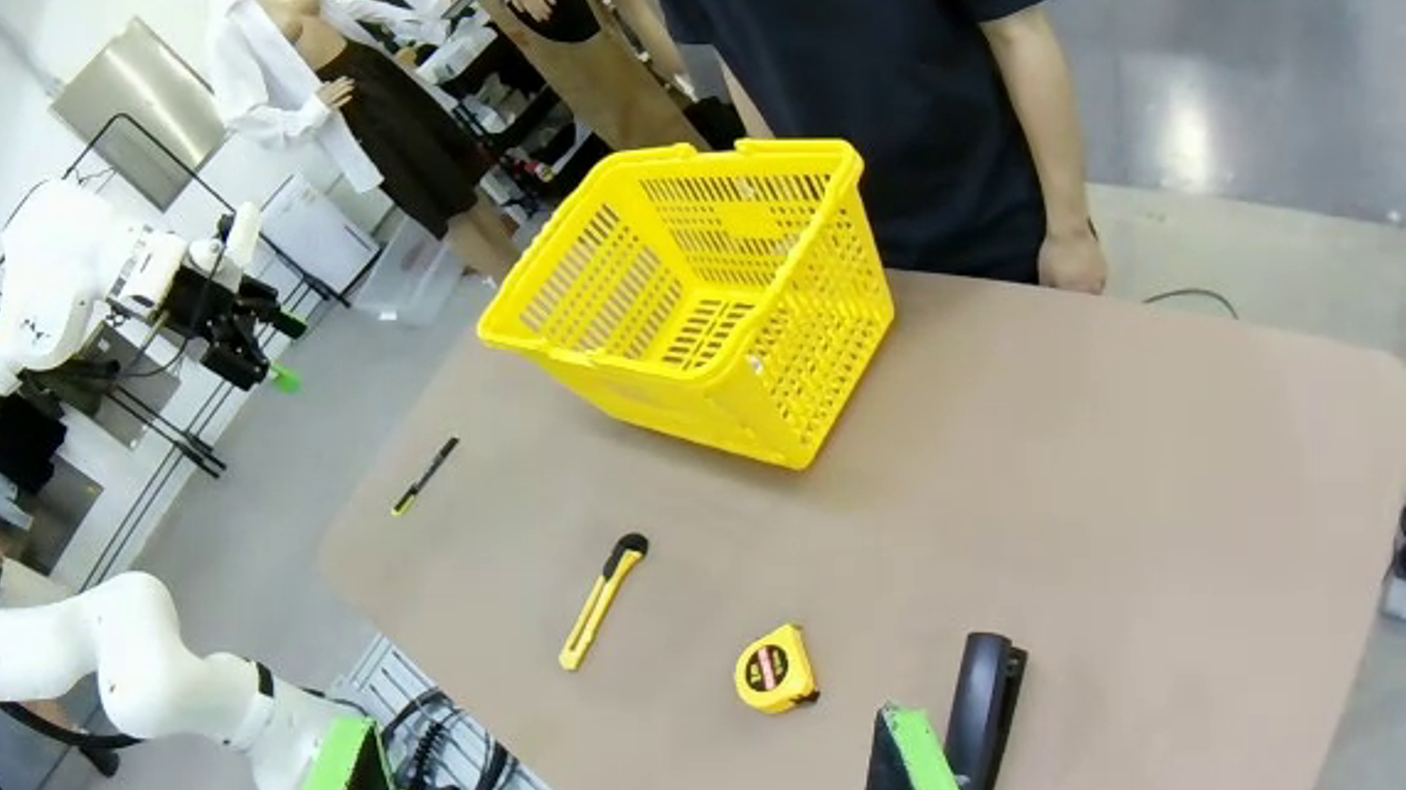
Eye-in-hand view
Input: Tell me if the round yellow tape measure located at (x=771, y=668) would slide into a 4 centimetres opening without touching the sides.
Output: no
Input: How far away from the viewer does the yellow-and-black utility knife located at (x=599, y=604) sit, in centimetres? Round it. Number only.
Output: 83
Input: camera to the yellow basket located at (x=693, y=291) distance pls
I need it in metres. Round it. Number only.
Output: 1.00
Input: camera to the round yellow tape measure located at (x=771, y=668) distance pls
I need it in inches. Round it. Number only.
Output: 26
